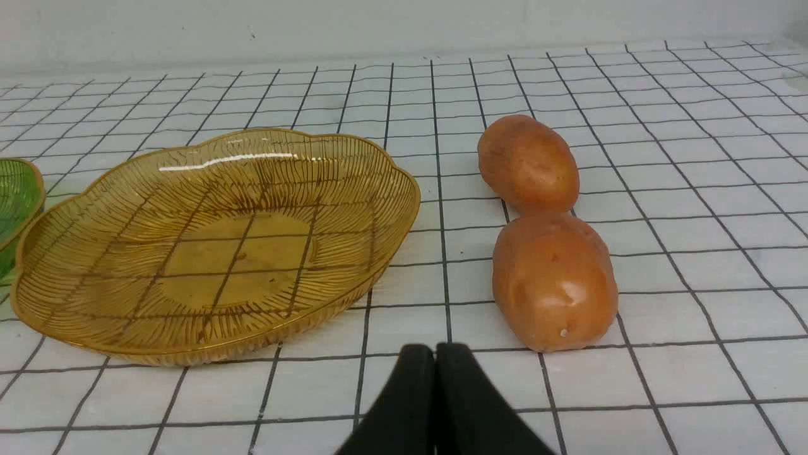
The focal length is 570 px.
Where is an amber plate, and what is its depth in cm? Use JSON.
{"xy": [225, 241], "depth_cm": 42.1}
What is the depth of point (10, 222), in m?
0.444
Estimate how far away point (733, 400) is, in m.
0.282
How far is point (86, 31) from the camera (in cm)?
73.1
